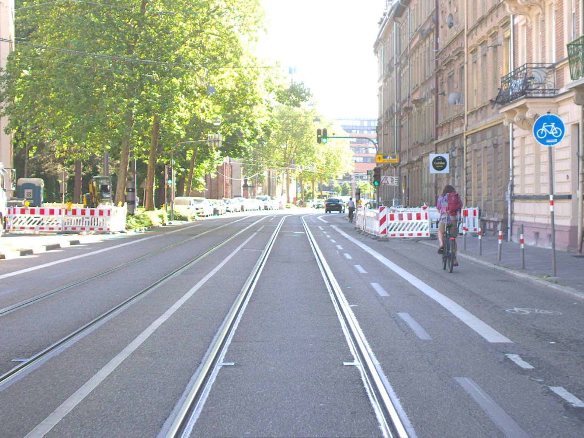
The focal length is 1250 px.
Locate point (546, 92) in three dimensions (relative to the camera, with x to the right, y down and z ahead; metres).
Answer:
(7.76, -3.81, 37.97)

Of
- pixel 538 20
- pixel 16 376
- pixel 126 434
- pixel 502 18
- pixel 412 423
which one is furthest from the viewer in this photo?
pixel 502 18

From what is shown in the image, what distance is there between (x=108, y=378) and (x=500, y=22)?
38444mm

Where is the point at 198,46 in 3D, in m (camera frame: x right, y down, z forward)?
(-4.07, -7.41, 54.23)

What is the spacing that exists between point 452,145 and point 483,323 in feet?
153

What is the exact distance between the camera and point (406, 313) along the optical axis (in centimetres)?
1670

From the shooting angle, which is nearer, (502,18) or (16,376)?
(16,376)

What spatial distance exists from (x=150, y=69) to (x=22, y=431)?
148 ft

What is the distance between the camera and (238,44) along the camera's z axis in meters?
59.9

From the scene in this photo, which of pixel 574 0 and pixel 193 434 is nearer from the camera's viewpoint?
pixel 193 434

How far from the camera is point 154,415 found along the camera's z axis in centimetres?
886

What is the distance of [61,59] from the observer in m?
55.4

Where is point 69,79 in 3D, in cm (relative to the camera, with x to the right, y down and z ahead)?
(-898, -562, 5051)

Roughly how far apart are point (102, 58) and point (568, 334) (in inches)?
1430

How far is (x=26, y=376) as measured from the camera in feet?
34.9

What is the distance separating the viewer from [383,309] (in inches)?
679

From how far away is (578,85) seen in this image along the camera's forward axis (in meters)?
29.1

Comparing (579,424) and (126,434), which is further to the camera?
(579,424)

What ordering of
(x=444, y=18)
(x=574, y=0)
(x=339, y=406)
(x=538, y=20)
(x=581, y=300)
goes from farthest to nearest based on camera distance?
(x=444, y=18) → (x=538, y=20) → (x=574, y=0) → (x=581, y=300) → (x=339, y=406)

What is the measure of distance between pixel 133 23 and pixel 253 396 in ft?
141

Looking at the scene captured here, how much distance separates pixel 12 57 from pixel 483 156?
22134 millimetres

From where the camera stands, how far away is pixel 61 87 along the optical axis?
55.4 metres

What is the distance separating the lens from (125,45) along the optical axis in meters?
53.2
